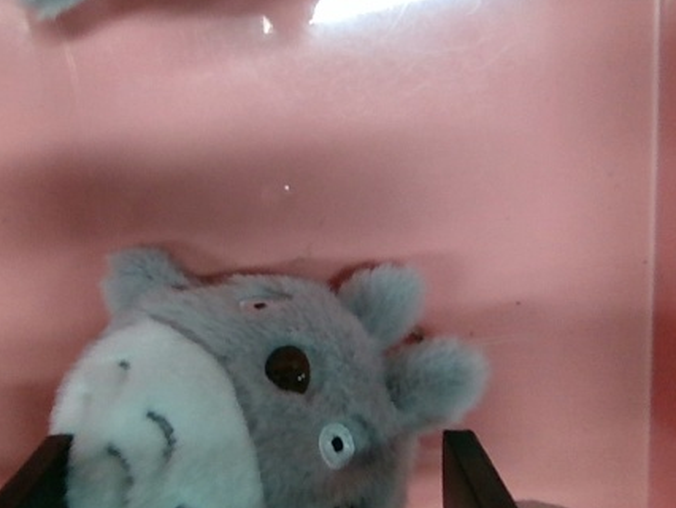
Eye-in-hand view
larger camera distance the spot at pixel 630,507 or the spot at pixel 383,507:
the spot at pixel 630,507
nearest to cam (the spot at pixel 305,197|the spot at pixel 383,437):
the spot at pixel 383,437
camera range to the spot at pixel 161,443:
12.7 cm
the spot at pixel 286,137 vs the spot at pixel 189,469 nearer:
the spot at pixel 189,469
line length the spot at pixel 630,507 to the spot at pixel 286,137:
16.4 cm
real distance the spot at pixel 383,507 to the spot at pixel 189,469:
4.4 cm
